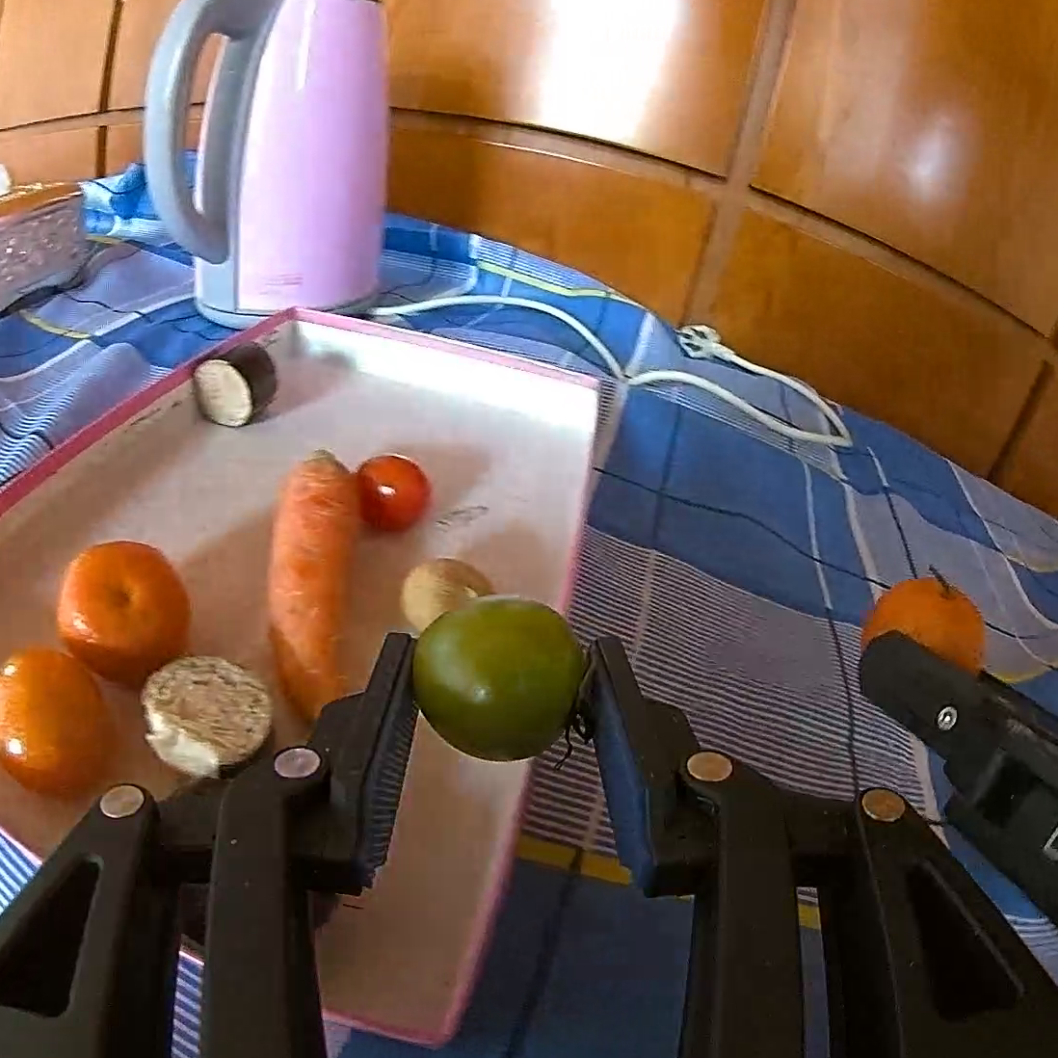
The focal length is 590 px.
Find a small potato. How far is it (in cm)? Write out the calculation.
Position in the image: (442, 589)
Opposite edges: (402, 608), (475, 568)
Span in pixels = sqrt((475 - 402)^2 + (608 - 568)^2) = 83 px
Actual span: about 2.5 cm
Distance from the camera = focal length * actual span / span in pixels = 590 * 2.5 / 83 = 17.8 cm
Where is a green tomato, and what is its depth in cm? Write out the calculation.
Position in the image: (499, 680)
Opposite edges: (415, 659), (579, 696)
Span in pixels = sqrt((579 - 415)^2 + (696 - 659)^2) = 168 px
Actual span: about 3.1 cm
Distance from the camera = focal length * actual span / span in pixels = 590 * 3.1 / 168 = 10.9 cm
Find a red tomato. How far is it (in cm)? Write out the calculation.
Position in the image: (392, 489)
Opposite edges: (387, 454), (402, 532)
Span in pixels = sqrt((402 - 387)^2 + (532 - 454)^2) = 79 px
Actual span: about 2.9 cm
Distance from the camera = focal length * actual span / span in pixels = 590 * 2.9 / 79 = 21.7 cm
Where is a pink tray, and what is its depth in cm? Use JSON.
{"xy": [575, 495], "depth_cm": 22.4}
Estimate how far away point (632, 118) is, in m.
0.43
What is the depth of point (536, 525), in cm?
24.5
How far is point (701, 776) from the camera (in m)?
0.07
